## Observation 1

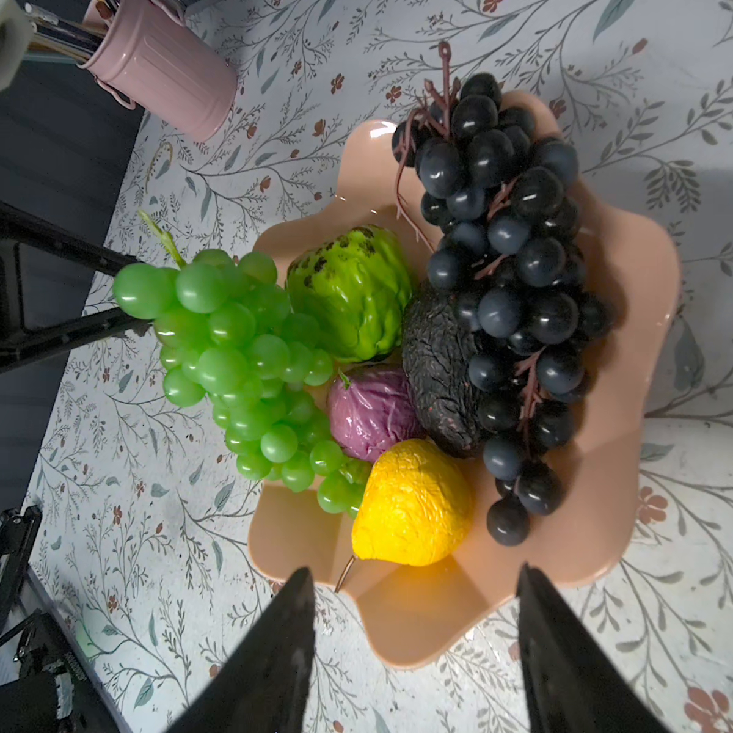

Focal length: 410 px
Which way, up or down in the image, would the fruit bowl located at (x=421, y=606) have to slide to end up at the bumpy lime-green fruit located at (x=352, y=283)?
up
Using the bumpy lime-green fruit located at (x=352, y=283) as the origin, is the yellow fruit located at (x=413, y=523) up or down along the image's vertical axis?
down
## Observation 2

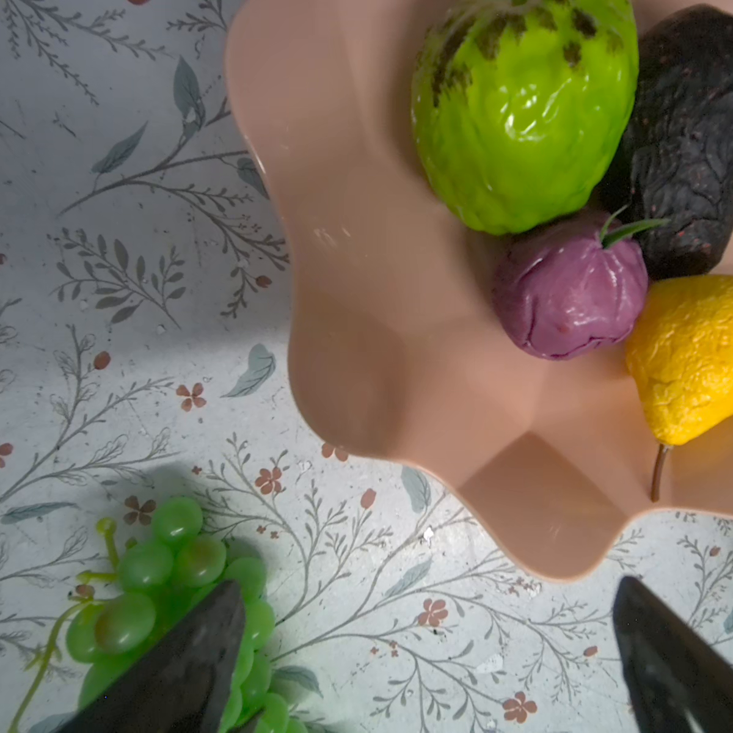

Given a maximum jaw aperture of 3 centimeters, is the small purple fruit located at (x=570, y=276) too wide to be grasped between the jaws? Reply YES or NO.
YES
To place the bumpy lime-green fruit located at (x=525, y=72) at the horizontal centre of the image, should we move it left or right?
left
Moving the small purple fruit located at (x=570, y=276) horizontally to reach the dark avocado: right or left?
right
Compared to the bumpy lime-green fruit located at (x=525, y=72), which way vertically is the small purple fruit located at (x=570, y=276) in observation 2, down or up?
down
